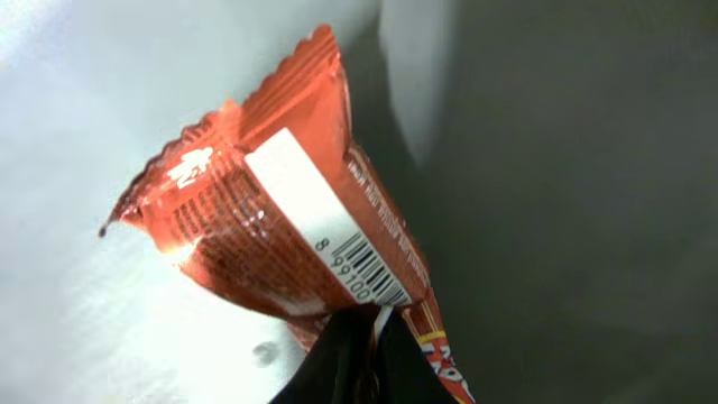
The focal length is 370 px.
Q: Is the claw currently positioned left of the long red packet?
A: no
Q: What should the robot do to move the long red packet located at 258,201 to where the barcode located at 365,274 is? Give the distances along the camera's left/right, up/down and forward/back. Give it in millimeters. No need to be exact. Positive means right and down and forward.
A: [+22, +16, +6]
